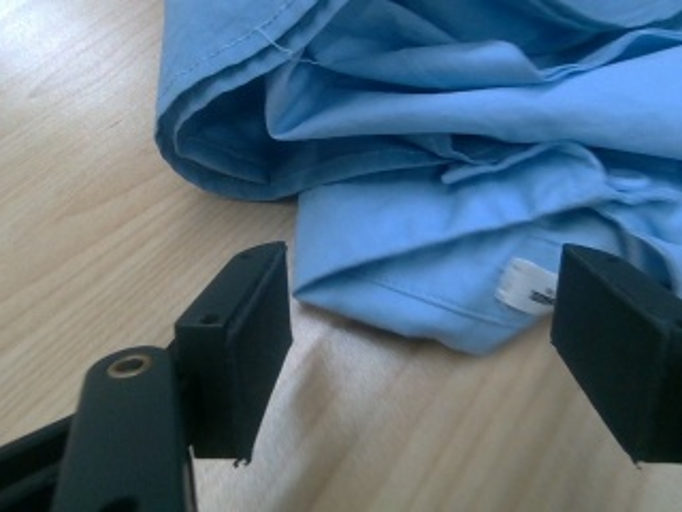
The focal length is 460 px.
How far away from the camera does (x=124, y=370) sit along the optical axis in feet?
0.234

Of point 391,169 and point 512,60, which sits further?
point 391,169

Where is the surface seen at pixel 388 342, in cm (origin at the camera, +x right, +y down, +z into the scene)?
(1.4, 2.4, 13.0)

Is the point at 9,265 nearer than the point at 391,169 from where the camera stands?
No

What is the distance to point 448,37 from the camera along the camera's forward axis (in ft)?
0.384

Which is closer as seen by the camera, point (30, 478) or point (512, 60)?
point (30, 478)

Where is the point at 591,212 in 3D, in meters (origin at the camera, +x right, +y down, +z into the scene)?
(0.061, -0.011, 0.108)

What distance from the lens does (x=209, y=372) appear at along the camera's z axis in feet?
0.234

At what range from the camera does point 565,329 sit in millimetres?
90

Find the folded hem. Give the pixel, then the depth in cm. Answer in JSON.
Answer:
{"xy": [410, 306], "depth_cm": 11.9}

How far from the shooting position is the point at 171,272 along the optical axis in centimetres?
14.6

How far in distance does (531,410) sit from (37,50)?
0.224 m

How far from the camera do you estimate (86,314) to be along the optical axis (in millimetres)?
142

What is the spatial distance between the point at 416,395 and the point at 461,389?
12mm

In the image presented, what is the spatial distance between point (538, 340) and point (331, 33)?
0.324 ft

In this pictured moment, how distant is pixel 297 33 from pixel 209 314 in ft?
0.231

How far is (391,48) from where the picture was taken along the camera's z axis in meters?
0.119

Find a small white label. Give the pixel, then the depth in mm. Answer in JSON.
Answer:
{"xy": [525, 286], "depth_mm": 112}

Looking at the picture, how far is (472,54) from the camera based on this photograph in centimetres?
10.7
